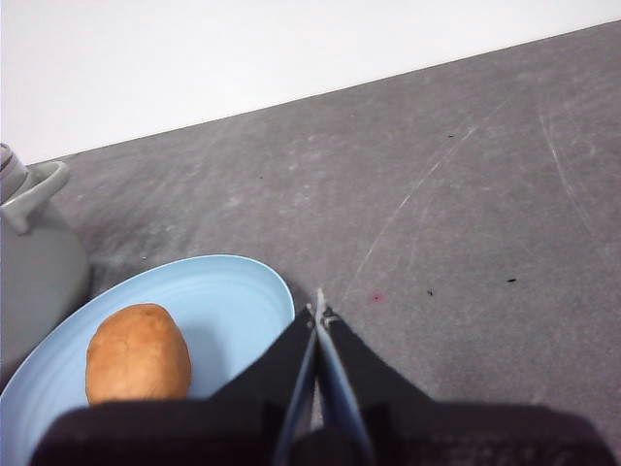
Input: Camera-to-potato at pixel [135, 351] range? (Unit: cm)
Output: 24.0 cm
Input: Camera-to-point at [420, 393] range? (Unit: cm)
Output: 8.3 cm
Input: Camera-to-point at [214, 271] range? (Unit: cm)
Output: 35.8 cm
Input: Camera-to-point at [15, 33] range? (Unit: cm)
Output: 72.2 cm
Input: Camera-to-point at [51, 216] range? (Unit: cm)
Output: 34.5 cm
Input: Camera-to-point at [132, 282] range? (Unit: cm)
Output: 36.1 cm
